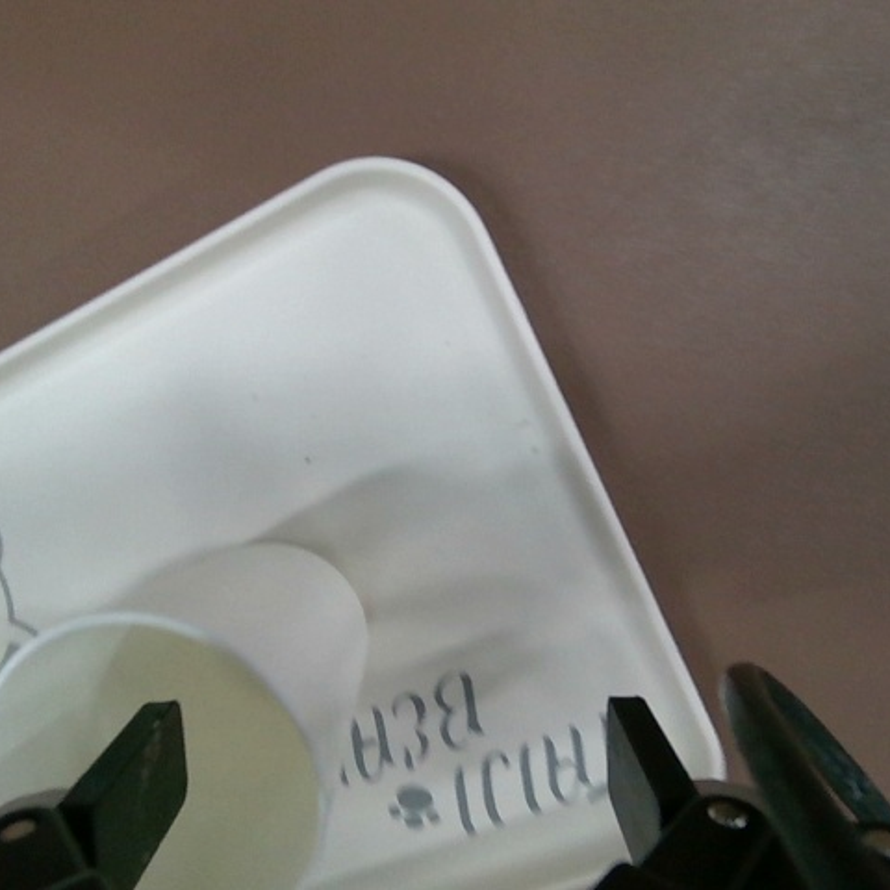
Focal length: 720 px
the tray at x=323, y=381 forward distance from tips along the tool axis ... 56 mm
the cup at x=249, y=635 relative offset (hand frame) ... 31 mm left, 20 mm up, 6 mm back
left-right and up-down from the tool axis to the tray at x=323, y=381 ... 23 mm left, 73 mm up
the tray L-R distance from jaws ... 23 mm left
